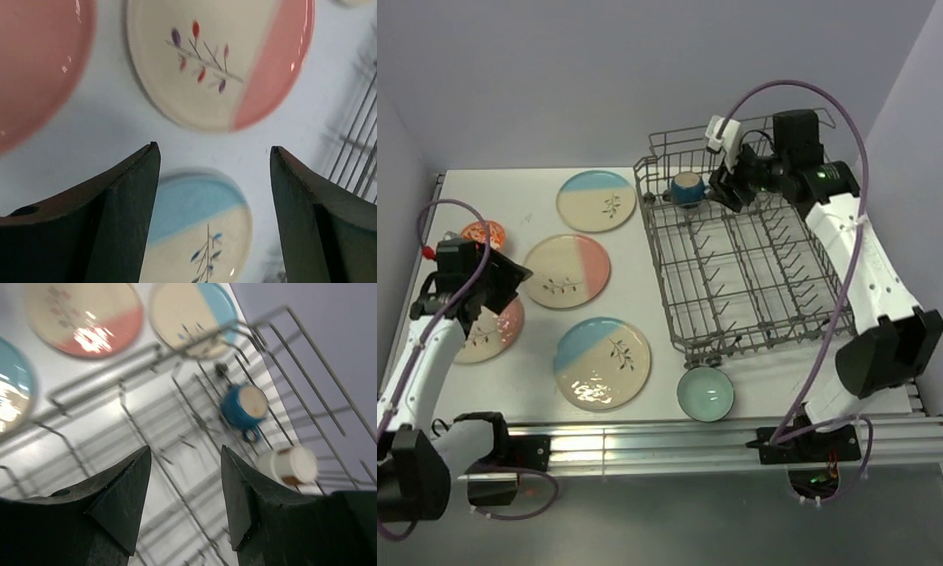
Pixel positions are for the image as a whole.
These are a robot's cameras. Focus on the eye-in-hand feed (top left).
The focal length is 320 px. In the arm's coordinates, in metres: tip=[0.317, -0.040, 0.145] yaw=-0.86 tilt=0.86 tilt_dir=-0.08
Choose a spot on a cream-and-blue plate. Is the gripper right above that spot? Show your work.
Cream-and-blue plate: at (199, 232)
Spot straight below the gripper: (111, 93)
Offset right in the image ≈ 0.074 m
Offset up in the image ≈ -0.164 m
Image right, in the arm's axes = (cos(yaw), sin(yaw)) = (cos(-0.86), sin(-0.86)) = (0.652, -0.758)
Image up, in the arm's axes = (-sin(yaw), cos(yaw)) = (0.758, 0.652)
Move = offset right × image right + offset up × image up = 0.074 × (0.652, -0.758) + (-0.164) × (0.758, 0.652) = (-0.076, -0.163) m
New position = tip + move = (0.317, -0.040) + (-0.076, -0.163) = (0.241, -0.203) m
Distance to move = √((-0.076)² + (-0.163)²) = 0.180 m
Lined up (within 0.02 m)? 0.180 ≥ 0.02, so no
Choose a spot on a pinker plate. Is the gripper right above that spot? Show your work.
Pinker plate: at (16, 37)
Spot straight below the gripper: (111, 93)
Offset right in the image ≈ -0.057 m
Offset up in the image ≈ 0.047 m
Image right, in the arm's axes = (cos(yaw), sin(yaw)) = (cos(-0.86), sin(-0.86)) = (0.652, -0.758)
Image up, in the arm's axes = (-sin(yaw), cos(yaw)) = (0.758, 0.652)
Move = offset right × image right + offset up × image up = -0.057 × (0.652, -0.758) + 0.047 × (0.758, 0.652) = (-0.002, 0.074) m
New position = tip + move = (0.317, -0.040) + (-0.002, 0.074) = (0.315, 0.034) m
Distance to move = √((-0.002)² + 0.074²) = 0.074 m
Lined up (within 0.02 m)? 0.074 ≥ 0.02, so no
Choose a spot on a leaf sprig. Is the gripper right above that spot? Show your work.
Leaf sprig: at (204, 63)
Spot straight below the gripper: (111, 93)
Offset right in the image ≈ 0.082 m
Offset up in the image ≈ 0.017 m
Image right, in the arm's axes = (cos(yaw), sin(yaw)) = (cos(-0.86), sin(-0.86)) = (0.652, -0.758)
Image up, in the arm's axes = (-sin(yaw), cos(yaw)) = (0.758, 0.652)
Move = offset right × image right + offset up × image up = 0.082 × (0.652, -0.758) + 0.017 × (0.758, 0.652) = (0.066, -0.051) m
New position = tip + move = (0.317, -0.040) + (0.066, -0.051) = (0.383, -0.091) m
Distance to move = √(0.066² + (-0.051)²) = 0.083 m
Lined up (within 0.02 m)? 0.083 ≥ 0.02, so no
